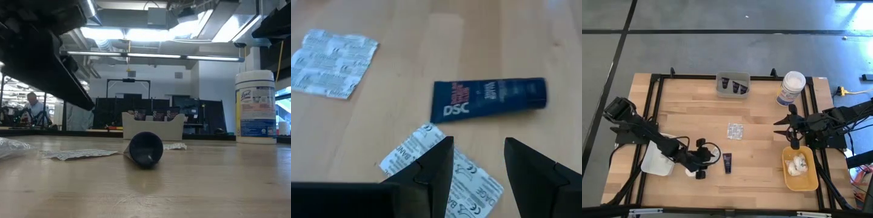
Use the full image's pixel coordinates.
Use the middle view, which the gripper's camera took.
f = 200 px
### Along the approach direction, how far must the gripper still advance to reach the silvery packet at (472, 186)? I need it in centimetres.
Close to 2.6 centimetres.

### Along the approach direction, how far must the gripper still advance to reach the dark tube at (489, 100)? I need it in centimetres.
Close to 6.6 centimetres.

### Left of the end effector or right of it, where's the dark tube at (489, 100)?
Looks like right.

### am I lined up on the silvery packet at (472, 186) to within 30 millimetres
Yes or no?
No

